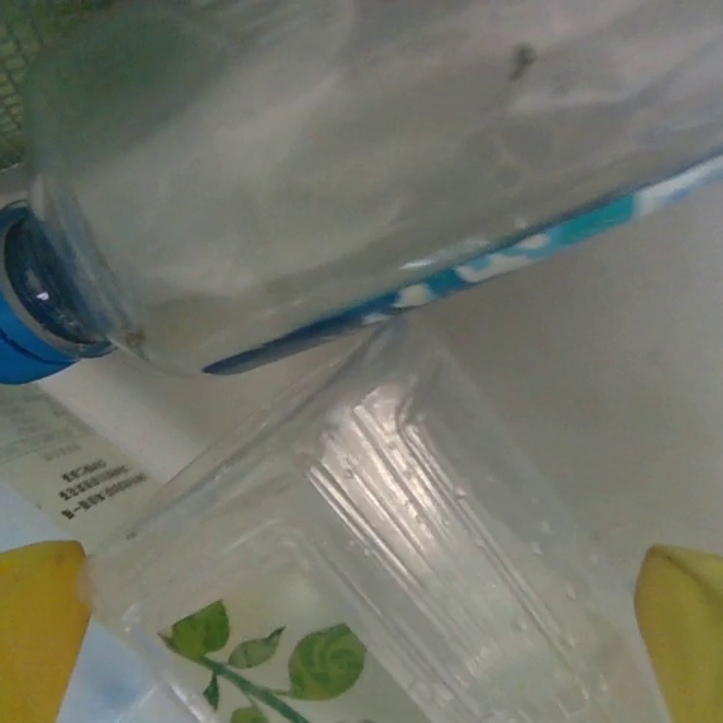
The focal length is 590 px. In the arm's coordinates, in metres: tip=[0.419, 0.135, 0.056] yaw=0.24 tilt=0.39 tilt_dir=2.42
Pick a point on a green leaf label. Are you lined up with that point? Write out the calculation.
Green leaf label: at (327, 663)
Going straight down, the gripper lands at: (399, 494)
Error right in the picture: about -0.015 m
Error up in the picture: about -0.040 m
Picture right, in the arm's axes = (cos(yaw), sin(yaw)) = (cos(0.24), sin(0.24)) = (0.971, 0.238)
Picture up, in the arm's axes = (-sin(yaw), cos(yaw)) = (-0.238, 0.971)
Move = error right * picture right + error up * picture up = -0.015 * (0.971, 0.238) + (-0.040) * (-0.238, 0.971) = (-0.005, -0.042) m
New position = tip + move = (0.419, 0.135) + (-0.005, -0.042) = (0.414, 0.093) m
Distance to move = sqrt((-0.005)^2 + (-0.042)^2) = 0.042 m
Lined up (within 0.02 m)? 0.042 >= 0.02, so no
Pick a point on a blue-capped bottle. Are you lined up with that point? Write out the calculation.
Blue-capped bottle: at (329, 166)
Going straight down, the gripper lands at: (399, 494)
Error right in the picture: about -0.003 m
Error up in the picture: about 0.060 m
Picture right, in the arm's axes = (cos(yaw), sin(yaw)) = (cos(0.24), sin(0.24)) = (0.971, 0.238)
Picture up, in the arm's axes = (-sin(yaw), cos(yaw)) = (-0.238, 0.971)
Move = error right * picture right + error up * picture up = -0.003 * (0.971, 0.238) + 0.060 * (-0.238, 0.971) = (-0.017, 0.058) m
New position = tip + move = (0.419, 0.135) + (-0.017, 0.058) = (0.402, 0.193) m
Distance to move = sqrt((-0.017)^2 + 0.058^2) = 0.060 m
Lined up (within 0.02 m)? 0.060 >= 0.02, so no
